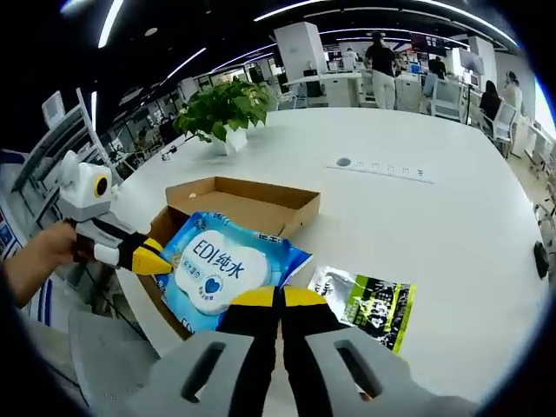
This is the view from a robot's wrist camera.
**Question:** Tell me the distance from the viewpoint to point (x=387, y=150). Roughly is fine.
**Answer:** 45 centimeters.

**Question:** Tell me the distance from the viewpoint to point (x=364, y=205). Roughly is fine.
**Answer:** 34 centimeters.

**Question:** Tell me the distance from the viewpoint to point (x=334, y=83). Roughly is fine.
**Answer:** 240 centimeters.

**Question:** Tell me the distance from the viewpoint to point (x=278, y=70). Roughly is fine.
**Answer:** 475 centimeters.

